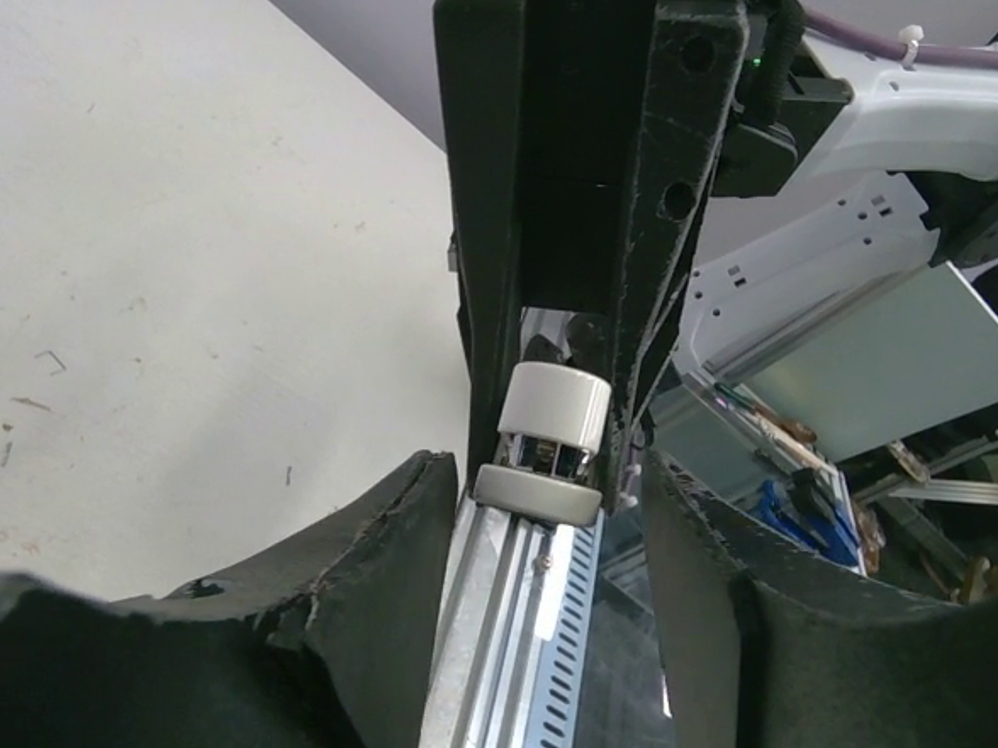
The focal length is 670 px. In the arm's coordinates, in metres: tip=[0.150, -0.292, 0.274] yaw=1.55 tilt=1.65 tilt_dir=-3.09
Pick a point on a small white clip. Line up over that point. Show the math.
Small white clip: at (910, 36)
Going straight down, the gripper lands at: (544, 463)
Gap right in the picture ≈ 0.134 m
Gap up in the picture ≈ 0.271 m
Picture right, in the arm's axes = (cos(yaw), sin(yaw)) = (cos(1.55), sin(1.55)) = (0.021, 1.000)
Picture up, in the arm's axes = (-sin(yaw), cos(yaw)) = (-1.000, 0.021)
Move = gap right × picture right + gap up × picture up = 0.134 × (0.021, 1.000) + 0.271 × (-1.000, 0.021) = (-0.268, 0.140) m
New position = tip + move = (0.150, -0.292) + (-0.268, 0.140) = (-0.118, -0.152) m
Length of the move = √((-0.268)² + 0.140²) = 0.302 m
Lined up before moving (within 0.02 m)? 0.302 ≥ 0.02, so no
